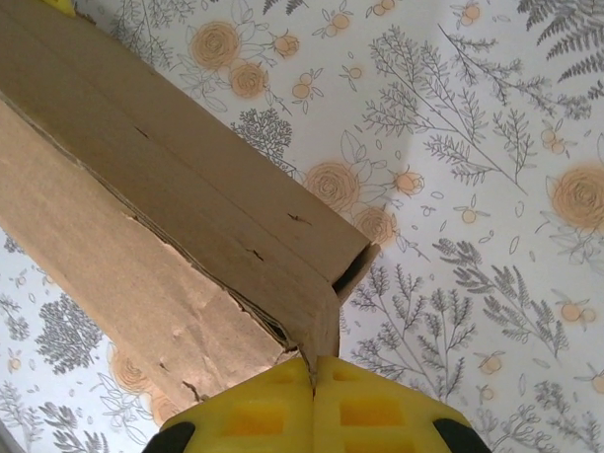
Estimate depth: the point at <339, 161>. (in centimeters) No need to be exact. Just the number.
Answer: 28
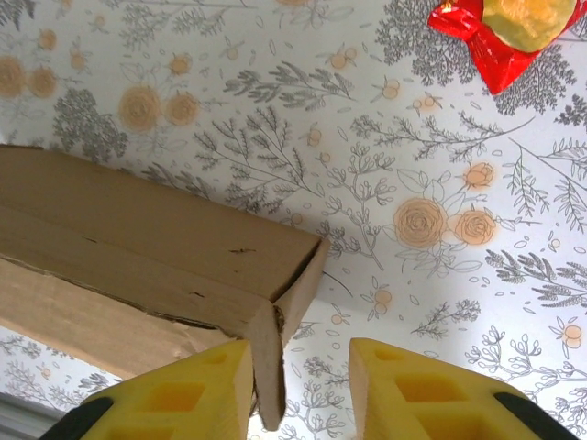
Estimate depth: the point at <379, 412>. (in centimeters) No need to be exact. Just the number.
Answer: 6
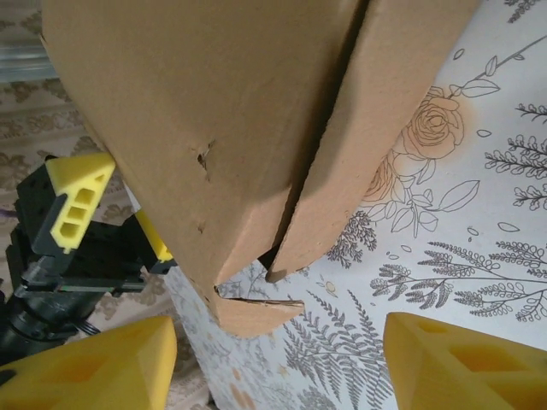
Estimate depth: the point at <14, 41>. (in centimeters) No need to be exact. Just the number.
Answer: 56
